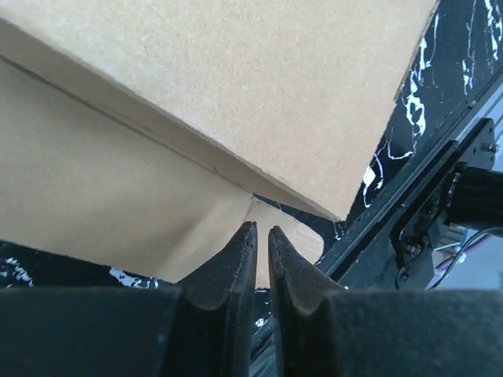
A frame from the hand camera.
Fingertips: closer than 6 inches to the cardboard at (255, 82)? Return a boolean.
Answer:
True
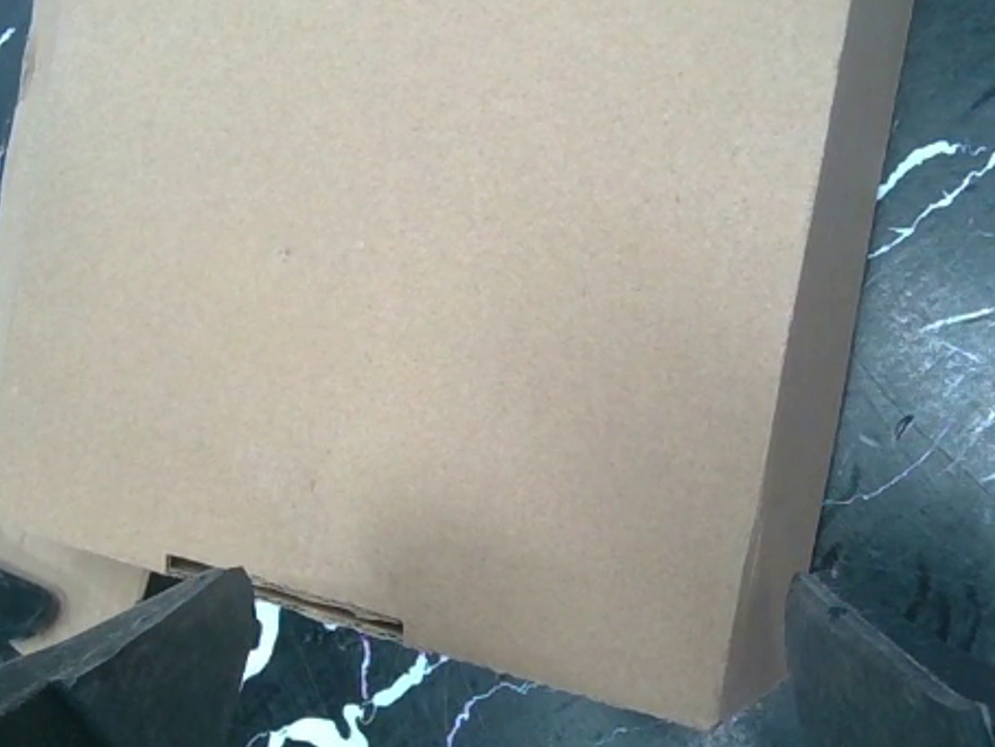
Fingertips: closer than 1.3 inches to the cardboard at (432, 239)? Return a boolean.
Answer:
False
